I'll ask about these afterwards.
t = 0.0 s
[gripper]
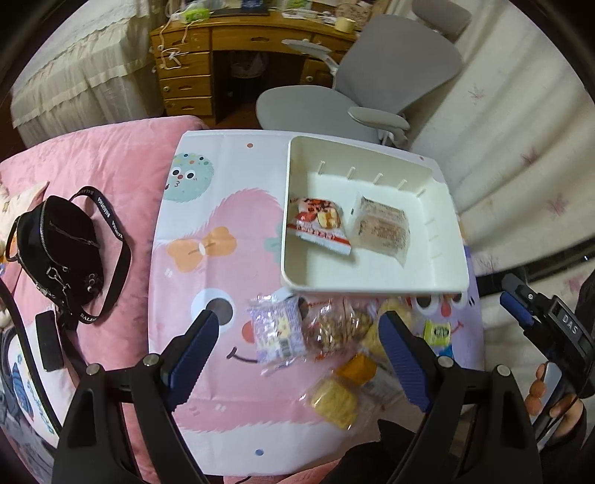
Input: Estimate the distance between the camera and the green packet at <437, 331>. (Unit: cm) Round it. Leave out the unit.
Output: 34
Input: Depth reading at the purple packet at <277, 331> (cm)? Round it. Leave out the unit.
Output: 29
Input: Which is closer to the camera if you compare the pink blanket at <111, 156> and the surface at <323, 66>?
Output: pink blanket at <111, 156>
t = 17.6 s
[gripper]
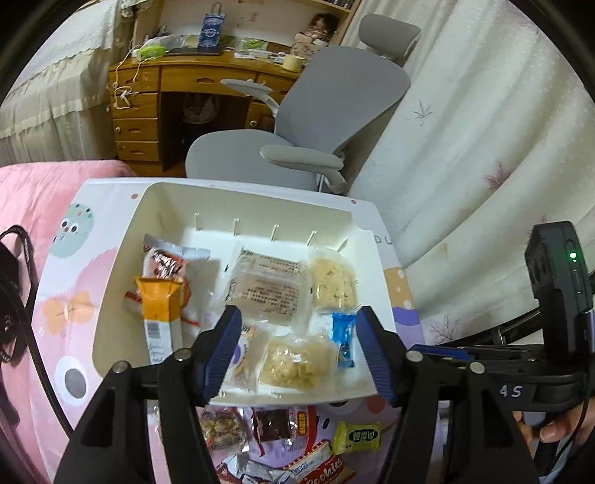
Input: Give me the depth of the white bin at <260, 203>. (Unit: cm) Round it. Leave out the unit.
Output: 30
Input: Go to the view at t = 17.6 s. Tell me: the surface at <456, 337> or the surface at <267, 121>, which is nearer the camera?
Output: surface at <456, 337>
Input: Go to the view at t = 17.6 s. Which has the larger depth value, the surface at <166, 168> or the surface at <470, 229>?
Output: surface at <166, 168>
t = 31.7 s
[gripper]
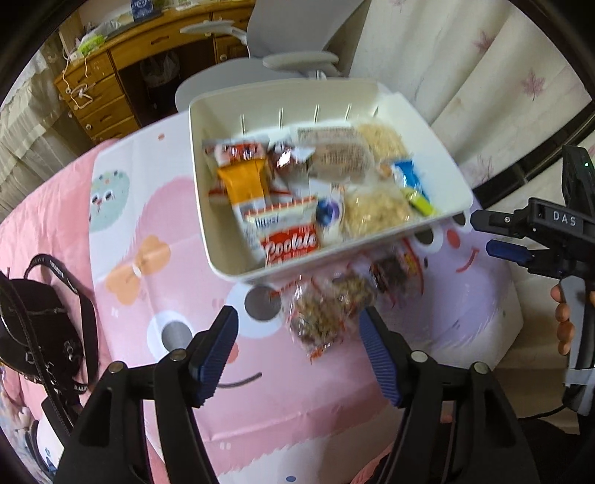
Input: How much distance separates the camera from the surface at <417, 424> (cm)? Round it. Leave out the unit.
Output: 4
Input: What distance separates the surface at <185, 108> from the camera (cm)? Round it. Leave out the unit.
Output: 61
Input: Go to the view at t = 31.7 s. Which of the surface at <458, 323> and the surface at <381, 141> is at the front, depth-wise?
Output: surface at <458, 323>
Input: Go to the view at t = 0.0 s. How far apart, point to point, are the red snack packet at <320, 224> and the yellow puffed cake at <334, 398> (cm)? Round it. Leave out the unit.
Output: 25
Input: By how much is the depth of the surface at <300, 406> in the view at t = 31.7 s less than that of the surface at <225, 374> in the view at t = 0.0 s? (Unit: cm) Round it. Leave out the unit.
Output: 7
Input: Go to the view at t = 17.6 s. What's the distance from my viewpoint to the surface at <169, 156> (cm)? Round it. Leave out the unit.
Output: 125
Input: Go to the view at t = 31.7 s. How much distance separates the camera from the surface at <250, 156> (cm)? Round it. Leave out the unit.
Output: 24
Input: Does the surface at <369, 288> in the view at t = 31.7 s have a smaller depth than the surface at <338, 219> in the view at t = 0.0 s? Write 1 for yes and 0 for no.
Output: 1
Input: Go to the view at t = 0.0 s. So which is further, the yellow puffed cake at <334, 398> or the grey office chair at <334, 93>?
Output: grey office chair
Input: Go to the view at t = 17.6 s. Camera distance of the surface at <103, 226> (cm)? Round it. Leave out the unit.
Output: 28
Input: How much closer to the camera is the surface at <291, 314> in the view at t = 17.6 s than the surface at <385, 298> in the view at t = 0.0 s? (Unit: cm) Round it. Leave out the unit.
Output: 10
